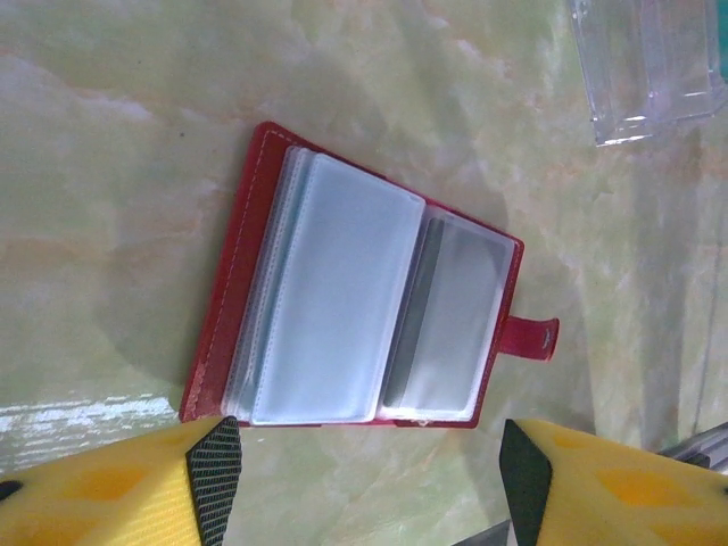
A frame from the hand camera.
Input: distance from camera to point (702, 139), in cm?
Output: 38.4cm.
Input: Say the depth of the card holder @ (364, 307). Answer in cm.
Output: It's about 17.2cm away.
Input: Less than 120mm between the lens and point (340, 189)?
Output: No
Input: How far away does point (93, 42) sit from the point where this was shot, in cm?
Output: Around 12.1cm.
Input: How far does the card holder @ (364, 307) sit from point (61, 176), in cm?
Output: Roughly 10.5cm.
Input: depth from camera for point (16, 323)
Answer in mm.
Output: 120mm or so.
